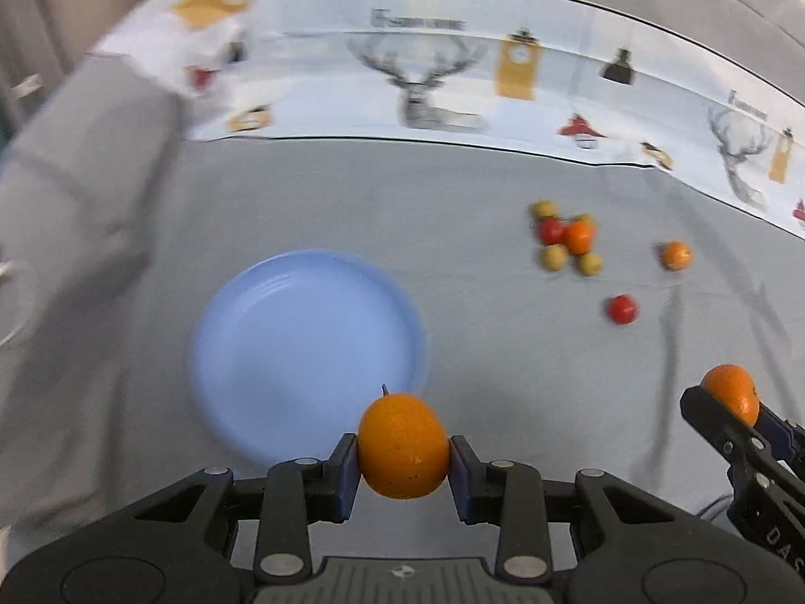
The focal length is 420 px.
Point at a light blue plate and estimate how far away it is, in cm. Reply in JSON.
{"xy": [299, 342], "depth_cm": 35.2}
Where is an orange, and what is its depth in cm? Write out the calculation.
Pixel: (401, 438)
Edges: (357, 445), (448, 445)
Apparent span = 448 - 357 = 91 px
True span ≈ 3.1 cm
Distance from the camera = focal length × true span / apparent span = 420 × 3.1 / 91 = 14.3 cm
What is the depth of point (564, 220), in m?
0.451
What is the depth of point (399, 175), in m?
0.456
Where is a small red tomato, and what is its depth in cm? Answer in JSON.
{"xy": [623, 307], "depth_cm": 39.2}
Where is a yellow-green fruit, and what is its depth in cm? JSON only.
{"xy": [555, 254], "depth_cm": 41.1}
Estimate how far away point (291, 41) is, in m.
0.459
